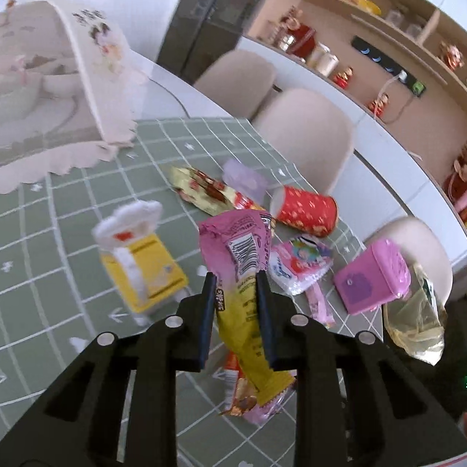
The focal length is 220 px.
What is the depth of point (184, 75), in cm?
136.7
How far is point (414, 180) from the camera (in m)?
0.73
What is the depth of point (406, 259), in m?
0.41
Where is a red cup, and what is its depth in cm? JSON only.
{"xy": [312, 212], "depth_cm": 29.0}
